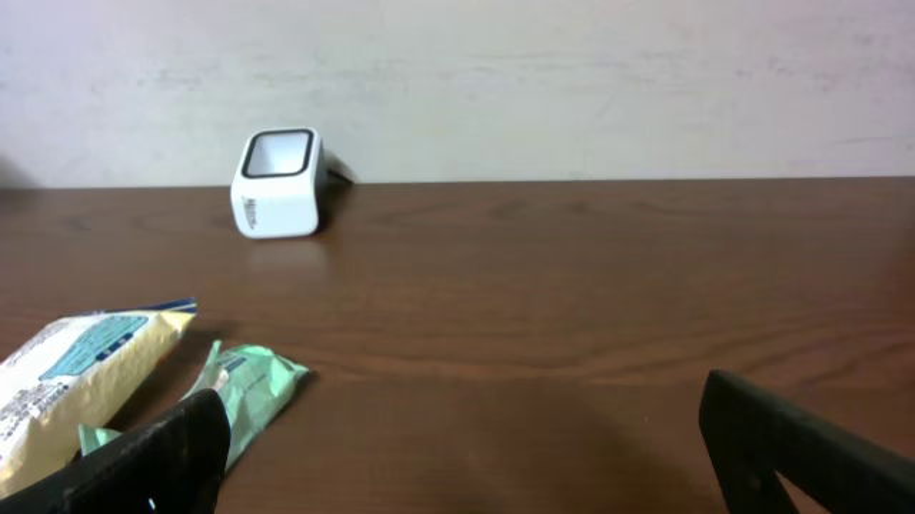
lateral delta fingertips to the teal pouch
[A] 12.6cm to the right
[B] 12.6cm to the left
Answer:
B
